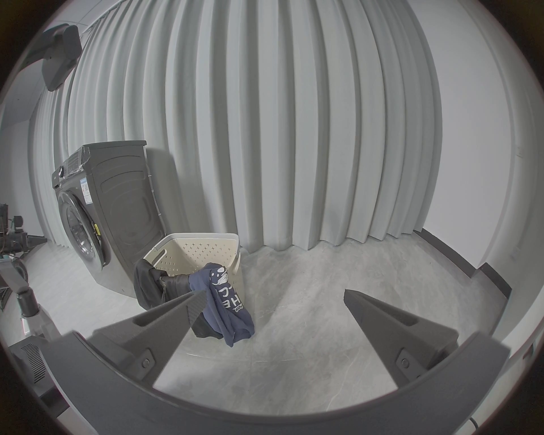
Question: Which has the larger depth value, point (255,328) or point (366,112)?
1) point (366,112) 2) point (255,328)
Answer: 1

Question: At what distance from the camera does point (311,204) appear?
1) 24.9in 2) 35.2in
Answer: 2

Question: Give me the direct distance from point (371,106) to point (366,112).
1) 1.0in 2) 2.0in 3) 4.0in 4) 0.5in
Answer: 2

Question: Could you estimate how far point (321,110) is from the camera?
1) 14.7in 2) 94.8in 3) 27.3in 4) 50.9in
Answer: 3

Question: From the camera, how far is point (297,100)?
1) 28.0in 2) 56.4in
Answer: 1

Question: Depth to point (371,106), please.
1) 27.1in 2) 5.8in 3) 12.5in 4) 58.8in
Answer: 1

